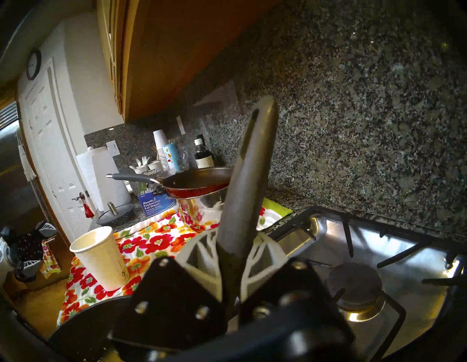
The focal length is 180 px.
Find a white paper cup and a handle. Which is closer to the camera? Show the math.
White paper cup: pixel (96, 249), depth ≈ 27.1 cm
Handle: pixel (248, 181), depth ≈ 9.5 cm
Depths: 9.5 < 27.1
Closer: handle
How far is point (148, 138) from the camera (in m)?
1.41
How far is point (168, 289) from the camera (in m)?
0.06
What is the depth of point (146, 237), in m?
0.47
